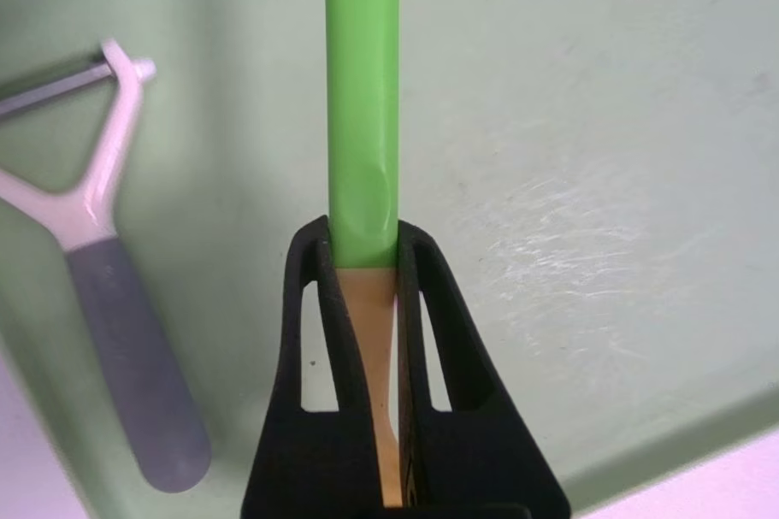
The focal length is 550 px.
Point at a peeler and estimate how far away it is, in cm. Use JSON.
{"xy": [144, 379], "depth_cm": 17.4}
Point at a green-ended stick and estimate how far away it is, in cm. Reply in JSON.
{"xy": [368, 175], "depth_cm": 11.4}
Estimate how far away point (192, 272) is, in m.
0.189
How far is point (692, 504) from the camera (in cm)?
20.9
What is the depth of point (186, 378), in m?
0.193
